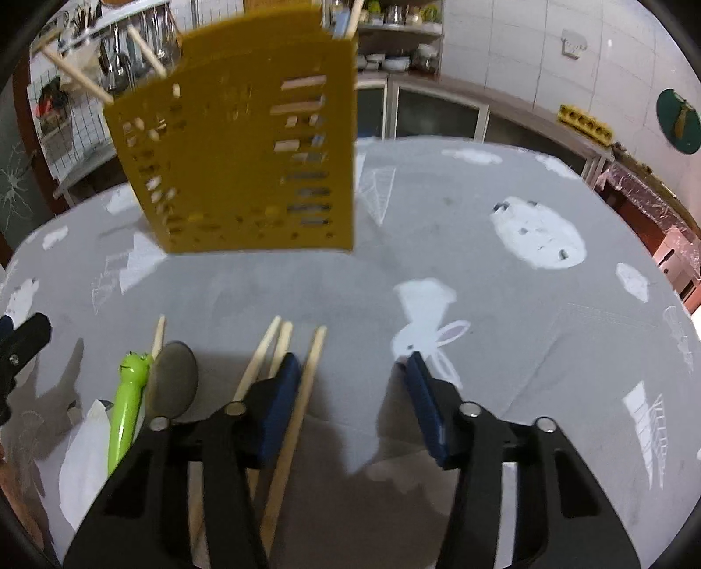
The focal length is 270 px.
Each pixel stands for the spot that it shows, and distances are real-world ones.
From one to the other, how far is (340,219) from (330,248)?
24 mm

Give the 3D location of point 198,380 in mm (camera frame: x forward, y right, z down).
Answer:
(116, -78, 47)

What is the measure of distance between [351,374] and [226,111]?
0.143m

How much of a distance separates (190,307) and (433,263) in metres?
0.154

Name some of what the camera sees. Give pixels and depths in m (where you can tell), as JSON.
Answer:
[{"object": "yellow slotted utensil holder", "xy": [246, 161], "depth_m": 0.126}, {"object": "green frog-handled utensil", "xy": [127, 402]}, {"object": "metal spoon", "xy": [173, 381], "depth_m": 0.105}]

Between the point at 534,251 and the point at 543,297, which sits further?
the point at 534,251

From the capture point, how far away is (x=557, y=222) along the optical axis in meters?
0.205

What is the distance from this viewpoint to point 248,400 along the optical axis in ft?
0.264

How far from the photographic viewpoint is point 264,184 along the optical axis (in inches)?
5.45

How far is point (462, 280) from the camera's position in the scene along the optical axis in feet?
0.514

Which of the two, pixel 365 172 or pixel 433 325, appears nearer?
pixel 433 325

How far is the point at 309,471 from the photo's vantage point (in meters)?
0.092

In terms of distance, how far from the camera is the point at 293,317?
0.141 m

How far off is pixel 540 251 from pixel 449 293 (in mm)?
102

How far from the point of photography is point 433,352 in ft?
0.419

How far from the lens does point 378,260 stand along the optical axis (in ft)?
0.550

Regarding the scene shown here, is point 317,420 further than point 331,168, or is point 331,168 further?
point 331,168

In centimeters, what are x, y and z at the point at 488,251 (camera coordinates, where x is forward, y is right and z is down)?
(17.3, 9.7, -2.6)
